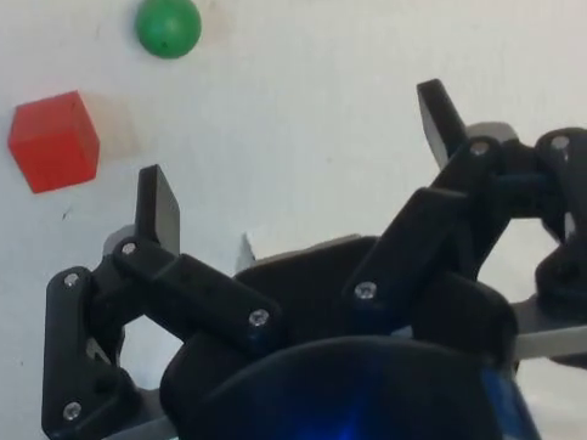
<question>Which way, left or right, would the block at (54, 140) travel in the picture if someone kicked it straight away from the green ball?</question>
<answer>left</answer>
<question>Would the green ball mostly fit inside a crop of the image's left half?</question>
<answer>yes</answer>
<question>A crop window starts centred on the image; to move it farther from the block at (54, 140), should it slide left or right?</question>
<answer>right</answer>
